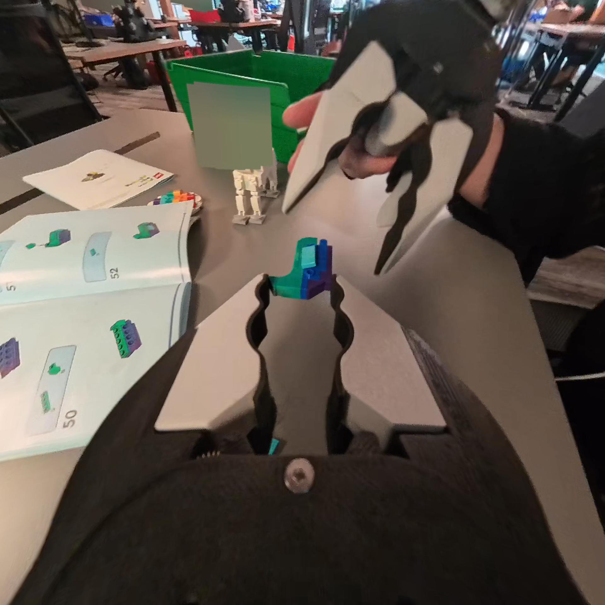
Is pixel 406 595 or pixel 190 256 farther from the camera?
pixel 190 256

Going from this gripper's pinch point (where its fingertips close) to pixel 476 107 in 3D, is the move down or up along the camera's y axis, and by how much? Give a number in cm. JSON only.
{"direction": "up", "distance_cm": 10.1}

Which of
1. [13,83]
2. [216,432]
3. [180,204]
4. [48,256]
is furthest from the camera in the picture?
[13,83]

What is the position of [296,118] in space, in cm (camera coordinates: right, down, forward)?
(-0.4, -12.6, 17.4)

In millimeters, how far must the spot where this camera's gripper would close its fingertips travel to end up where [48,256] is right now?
233

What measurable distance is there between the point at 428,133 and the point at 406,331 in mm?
125

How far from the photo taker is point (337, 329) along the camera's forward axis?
110 millimetres

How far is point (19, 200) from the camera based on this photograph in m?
0.330

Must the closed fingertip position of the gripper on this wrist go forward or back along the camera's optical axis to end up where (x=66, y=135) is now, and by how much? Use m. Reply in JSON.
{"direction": "forward", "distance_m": 0.331}

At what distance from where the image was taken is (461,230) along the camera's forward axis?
295 mm

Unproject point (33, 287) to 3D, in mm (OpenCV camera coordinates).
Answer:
(-226, -13, 213)

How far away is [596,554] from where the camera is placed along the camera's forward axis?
12.1cm

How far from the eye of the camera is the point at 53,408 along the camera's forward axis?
157 millimetres

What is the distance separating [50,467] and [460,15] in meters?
0.345

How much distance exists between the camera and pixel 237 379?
2.93 inches

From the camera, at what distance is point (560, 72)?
3.674m

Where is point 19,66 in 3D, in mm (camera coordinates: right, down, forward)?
(-1426, -1190, 1279)

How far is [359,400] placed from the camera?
69 mm

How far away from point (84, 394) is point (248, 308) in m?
0.141

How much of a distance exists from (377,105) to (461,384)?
146 mm

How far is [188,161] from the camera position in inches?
16.21

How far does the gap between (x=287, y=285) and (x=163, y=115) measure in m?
0.676

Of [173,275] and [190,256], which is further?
[190,256]

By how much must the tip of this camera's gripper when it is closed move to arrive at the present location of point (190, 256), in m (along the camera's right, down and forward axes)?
(-0.116, -0.033, 0.109)

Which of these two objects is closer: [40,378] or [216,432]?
[216,432]

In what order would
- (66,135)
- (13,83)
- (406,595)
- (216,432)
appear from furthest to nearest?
1. (13,83)
2. (66,135)
3. (216,432)
4. (406,595)

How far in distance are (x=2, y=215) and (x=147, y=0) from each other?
23.888 feet
